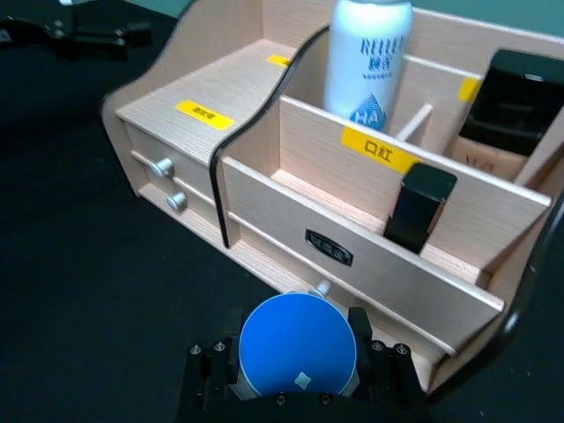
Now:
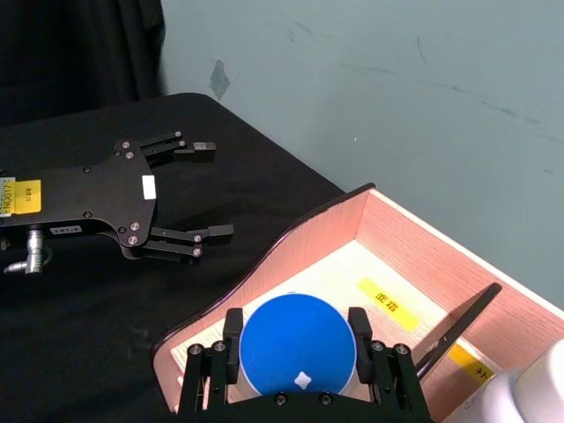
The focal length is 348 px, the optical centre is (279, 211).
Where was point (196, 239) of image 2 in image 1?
[118, 33]
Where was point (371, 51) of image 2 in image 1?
out of view
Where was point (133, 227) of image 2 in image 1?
[57, 24]
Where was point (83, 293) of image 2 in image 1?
[35, 146]
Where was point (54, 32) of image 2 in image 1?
out of view
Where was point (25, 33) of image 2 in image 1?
out of view
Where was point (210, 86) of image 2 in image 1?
out of view
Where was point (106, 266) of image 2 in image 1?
[52, 127]
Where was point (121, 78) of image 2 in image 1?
out of view
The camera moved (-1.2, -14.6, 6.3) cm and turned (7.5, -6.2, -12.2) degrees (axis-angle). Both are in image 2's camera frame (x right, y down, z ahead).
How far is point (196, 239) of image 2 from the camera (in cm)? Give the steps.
Same point in image 1: (118, 33)
Lens distortion: small
With the camera's turn undone = (118, 33) rotated by (-7.5, 6.2, 12.2) degrees = (202, 69)
Shift in y = 69 - 239 = -170 px
Pixels from centre = 69 - 211 = -142 px
Depth = (focal length × move down - pixels from centre × move ahead) / shift = (348 × (-14.6) - (-142) × 6.3) / (-170) = (-5080.8 - (-894.6)) / (-170) = -4186.2 / (-170) = 24.6 cm
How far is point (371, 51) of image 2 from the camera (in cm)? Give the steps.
Same point in image 1: out of view, so can't triangulate
Depth by eye ≈ 38.7 cm
